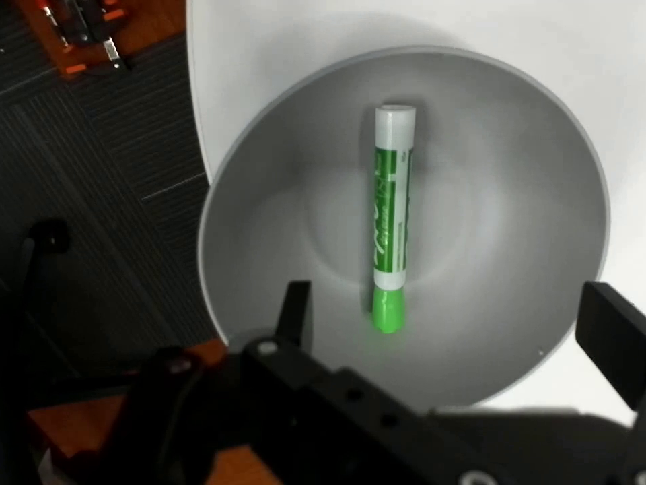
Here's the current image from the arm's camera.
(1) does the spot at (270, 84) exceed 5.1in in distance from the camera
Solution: Yes
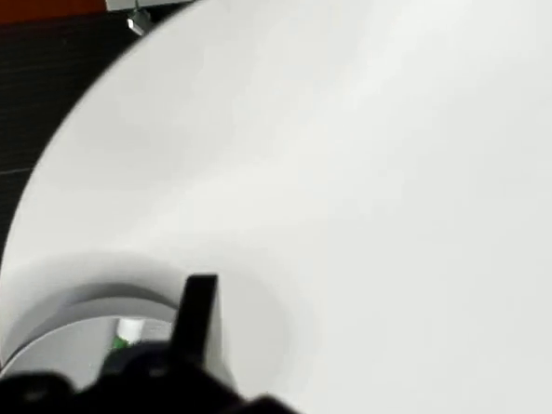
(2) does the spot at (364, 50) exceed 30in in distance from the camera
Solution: No
